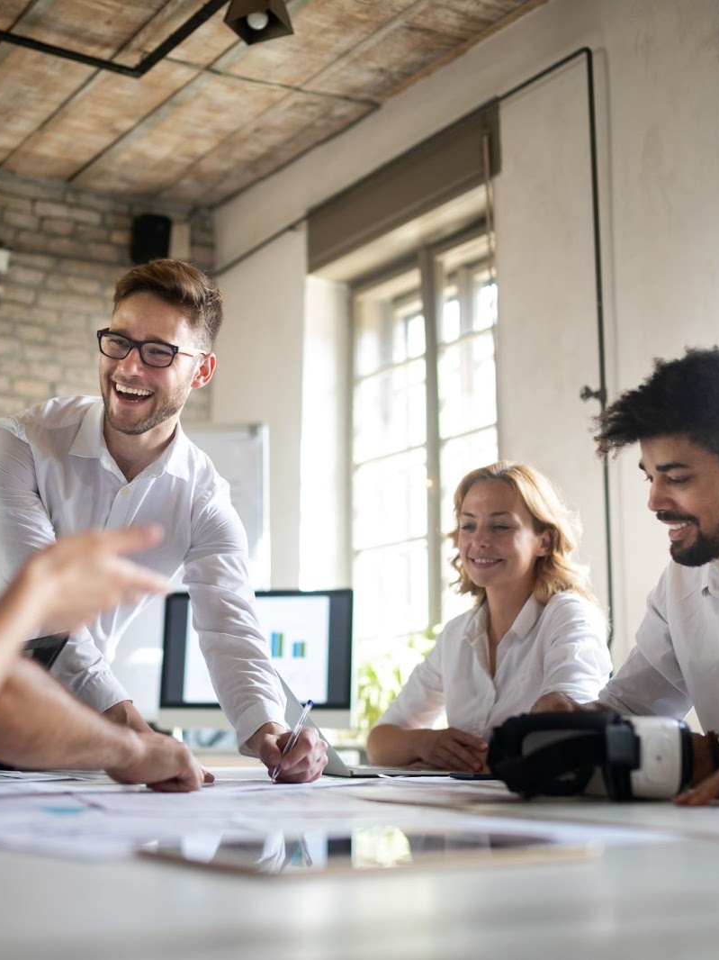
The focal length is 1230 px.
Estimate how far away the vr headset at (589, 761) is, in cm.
150.2
